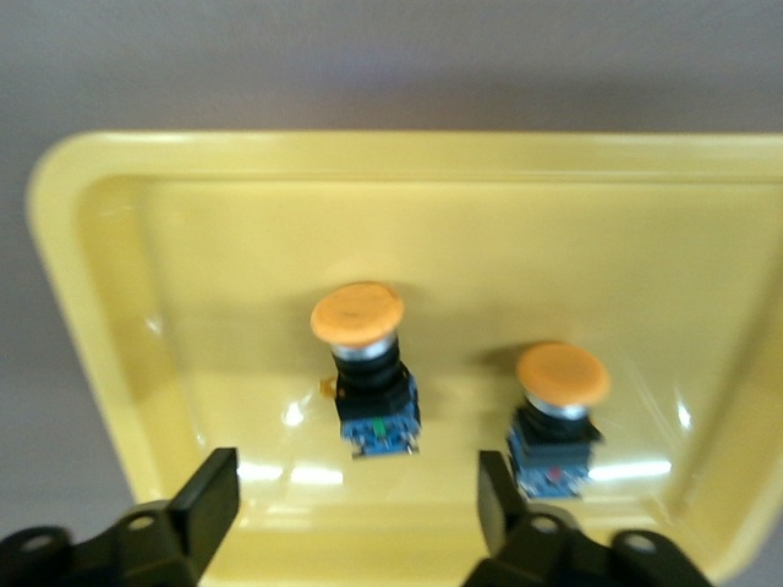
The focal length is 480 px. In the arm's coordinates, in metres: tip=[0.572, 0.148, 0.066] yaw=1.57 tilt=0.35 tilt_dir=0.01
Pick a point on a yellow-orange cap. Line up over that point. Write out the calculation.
Yellow-orange cap: at (560, 373)
Where the gripper would land: (367, 388)
Gap right in the picture: about 0.086 m
Gap up in the picture: about -0.001 m
Picture right, in the arm's axes = (cos(yaw), sin(yaw)) = (cos(1.57), sin(1.57)) = (0.001, 1.000)
Picture up, in the arm's axes = (-sin(yaw), cos(yaw)) = (-1.000, 0.001)
Move = gap right * picture right + gap up * picture up = 0.086 * (0.001, 1.000) + (-0.001) * (-1.000, 0.001) = (0.001, 0.086) m
Target = tip + move = (0.572, 0.148) + (0.001, 0.086) = (0.573, 0.234) m
Length of the move = sqrt(0.001^2 + 0.086^2) = 0.086 m
Lined up already (within 0.02 m)? 0.086 >= 0.02, so no
